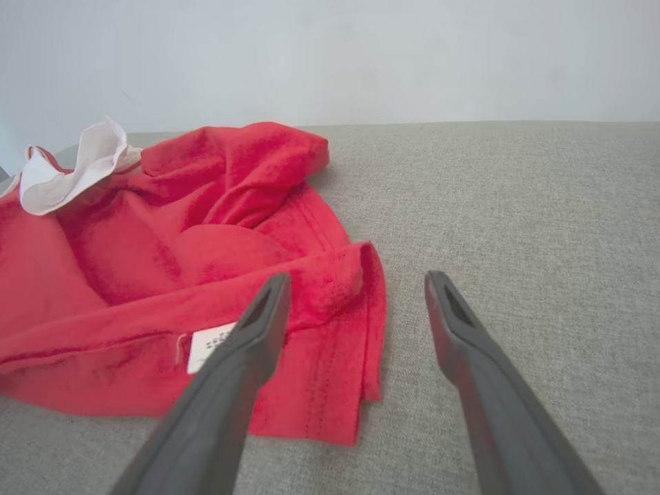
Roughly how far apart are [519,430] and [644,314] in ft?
0.410

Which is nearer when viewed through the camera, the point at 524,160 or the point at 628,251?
the point at 628,251

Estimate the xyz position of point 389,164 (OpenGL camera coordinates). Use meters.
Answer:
(0.050, 0.069, -0.281)

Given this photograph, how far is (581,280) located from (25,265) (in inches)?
13.28

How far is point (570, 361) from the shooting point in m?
0.123

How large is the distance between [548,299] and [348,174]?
0.182m

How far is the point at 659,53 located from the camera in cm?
34.2

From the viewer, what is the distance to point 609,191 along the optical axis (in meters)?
0.193

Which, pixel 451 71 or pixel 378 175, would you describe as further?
pixel 451 71

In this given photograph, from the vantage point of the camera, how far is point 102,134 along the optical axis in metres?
0.286

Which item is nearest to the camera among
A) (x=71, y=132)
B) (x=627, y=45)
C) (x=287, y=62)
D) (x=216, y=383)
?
(x=216, y=383)

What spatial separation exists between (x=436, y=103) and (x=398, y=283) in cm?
40.0

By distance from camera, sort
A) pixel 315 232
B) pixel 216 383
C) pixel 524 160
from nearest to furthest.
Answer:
pixel 216 383, pixel 315 232, pixel 524 160

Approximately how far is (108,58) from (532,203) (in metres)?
0.787

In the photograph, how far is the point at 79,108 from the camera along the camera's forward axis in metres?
0.789

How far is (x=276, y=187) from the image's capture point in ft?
0.763

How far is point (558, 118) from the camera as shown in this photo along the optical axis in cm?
42.5

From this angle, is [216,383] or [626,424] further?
[626,424]

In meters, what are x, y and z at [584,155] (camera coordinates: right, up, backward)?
(0.189, 0.070, -0.233)

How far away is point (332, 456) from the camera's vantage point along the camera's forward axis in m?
0.125

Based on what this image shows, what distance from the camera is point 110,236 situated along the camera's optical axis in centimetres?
26.1

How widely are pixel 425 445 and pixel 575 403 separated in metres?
0.059

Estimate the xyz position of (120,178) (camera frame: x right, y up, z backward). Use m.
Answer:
(-0.163, 0.054, -0.286)
